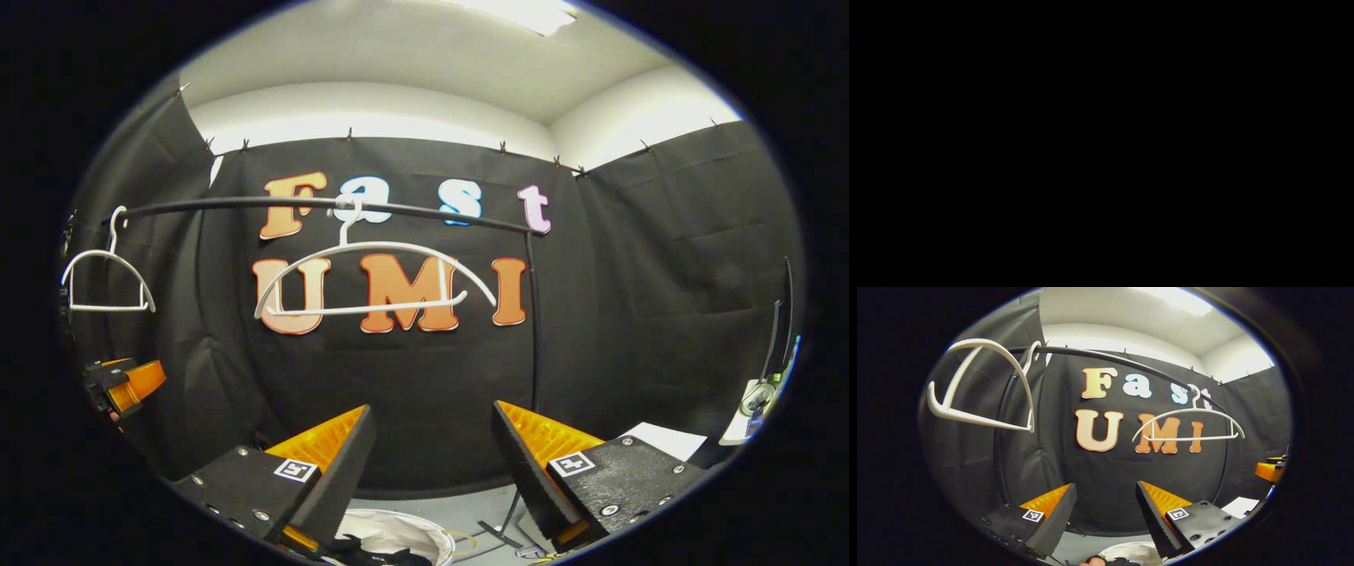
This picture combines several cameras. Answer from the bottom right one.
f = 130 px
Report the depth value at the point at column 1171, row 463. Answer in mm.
788 mm.
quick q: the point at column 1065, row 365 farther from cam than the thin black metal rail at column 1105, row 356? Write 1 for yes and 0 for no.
1
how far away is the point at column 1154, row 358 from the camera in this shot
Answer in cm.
94.1 cm.
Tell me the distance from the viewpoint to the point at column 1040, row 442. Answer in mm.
762 mm.
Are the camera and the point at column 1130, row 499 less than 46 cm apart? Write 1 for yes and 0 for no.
0
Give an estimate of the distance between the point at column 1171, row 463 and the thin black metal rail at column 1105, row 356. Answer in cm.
88.3 cm.
